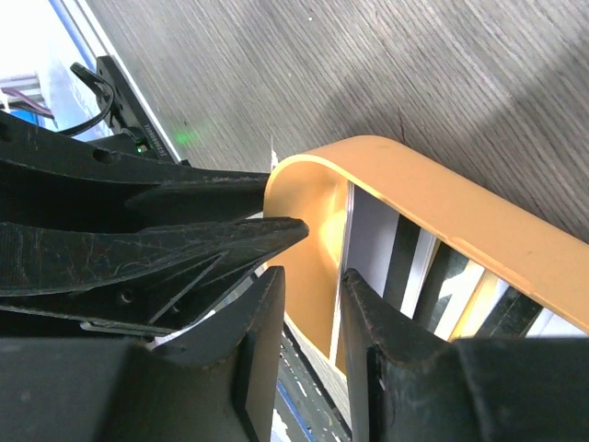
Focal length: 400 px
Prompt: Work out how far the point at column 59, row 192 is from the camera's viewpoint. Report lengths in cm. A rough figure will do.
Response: Estimated at 15 cm.

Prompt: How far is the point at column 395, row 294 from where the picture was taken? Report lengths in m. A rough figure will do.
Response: About 0.17 m.

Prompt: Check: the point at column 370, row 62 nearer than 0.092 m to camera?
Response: No.

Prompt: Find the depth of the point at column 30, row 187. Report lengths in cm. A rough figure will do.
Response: Around 15 cm.

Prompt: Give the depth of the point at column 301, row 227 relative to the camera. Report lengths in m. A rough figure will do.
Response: Looks like 0.18 m.

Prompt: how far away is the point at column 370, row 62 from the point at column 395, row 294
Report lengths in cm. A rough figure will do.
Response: I'd say 10 cm.

